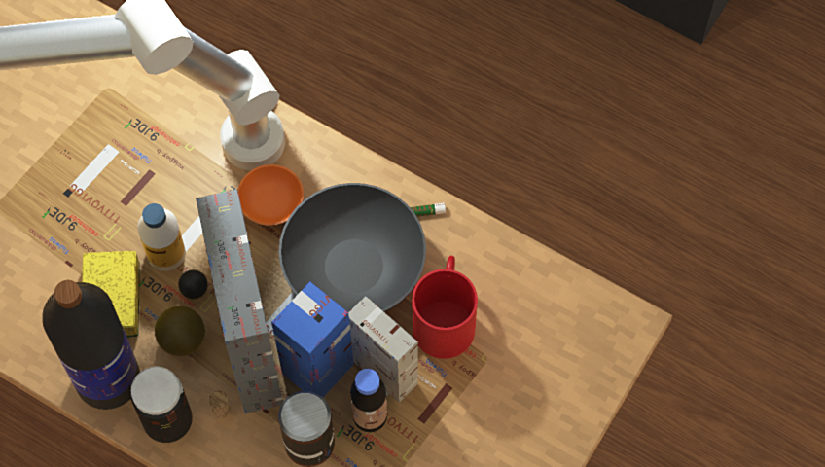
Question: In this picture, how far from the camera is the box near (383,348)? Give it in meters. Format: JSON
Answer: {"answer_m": 2.31}

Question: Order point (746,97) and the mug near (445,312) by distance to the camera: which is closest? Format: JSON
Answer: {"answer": "mug near (445,312)"}

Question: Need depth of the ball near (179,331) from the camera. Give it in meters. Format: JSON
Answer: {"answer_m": 2.42}

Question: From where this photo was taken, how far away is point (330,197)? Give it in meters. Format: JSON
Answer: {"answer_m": 2.52}

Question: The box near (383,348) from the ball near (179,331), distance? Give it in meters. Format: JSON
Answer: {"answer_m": 0.29}

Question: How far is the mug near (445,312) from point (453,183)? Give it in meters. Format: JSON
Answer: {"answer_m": 1.04}

